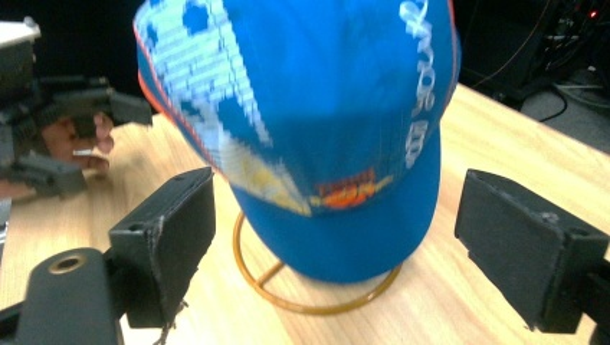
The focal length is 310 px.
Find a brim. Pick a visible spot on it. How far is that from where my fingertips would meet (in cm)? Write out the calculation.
Where the fingertips would meet: at (328, 196), depth ≈ 11.2 cm
Brim: at (344, 246), depth ≈ 21.0 cm
Ahead = object depth - fingertip depth = 21.0 - 11.2 = 9.8 cm
Right of the fingertips ≈ 1.8 cm
Down from the fingertips ≈ 4.1 cm
Straight-line distance = sqrt(ahead^2 + right^2 + down^2) = sqrt(9.8^2 + 1.8^2 + 4.1^2) = 10.8 cm
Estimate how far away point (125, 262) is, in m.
0.07
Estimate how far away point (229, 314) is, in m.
0.24
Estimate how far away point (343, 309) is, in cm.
23.9
